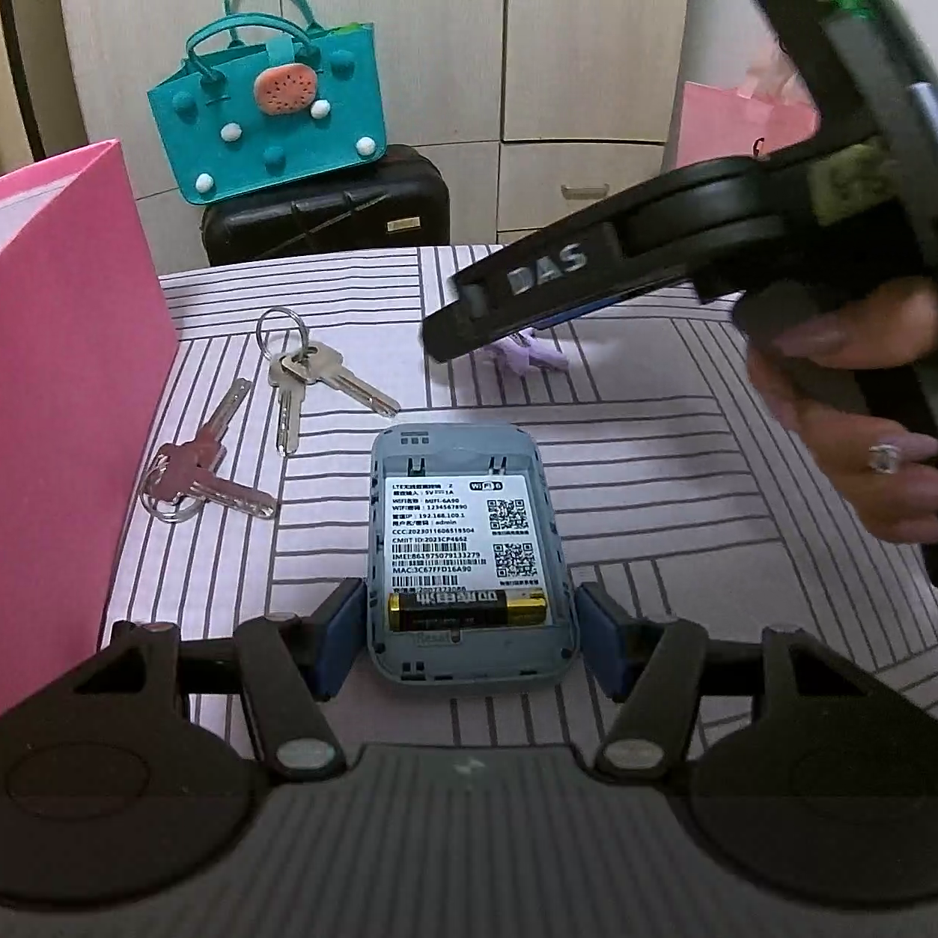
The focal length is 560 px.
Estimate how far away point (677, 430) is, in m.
0.220
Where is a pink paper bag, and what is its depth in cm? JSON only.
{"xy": [721, 128], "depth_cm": 65.7}
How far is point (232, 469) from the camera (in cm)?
20.0
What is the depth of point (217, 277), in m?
0.291
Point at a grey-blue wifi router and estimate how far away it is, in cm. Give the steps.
Pixel: (459, 540)
Endpoints: (368, 555), (562, 553)
Size in pixels = sqrt((562 - 368)^2 + (555 - 553)^2) = 194 px
True size ≈ 5.6 cm
Distance = focal length * true size / size in pixels = 560 * 5.6 / 194 = 16.2 cm
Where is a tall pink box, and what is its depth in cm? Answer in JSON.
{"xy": [10, 450], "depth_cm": 11.4}
